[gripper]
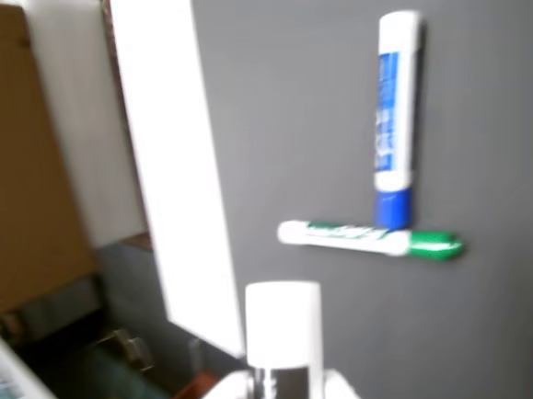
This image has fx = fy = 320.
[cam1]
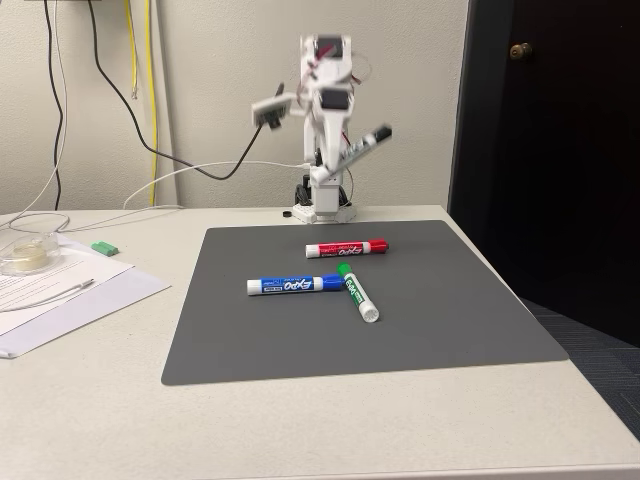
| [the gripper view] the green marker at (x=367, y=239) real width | 1.9 cm |
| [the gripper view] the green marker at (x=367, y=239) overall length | 15.2 cm |
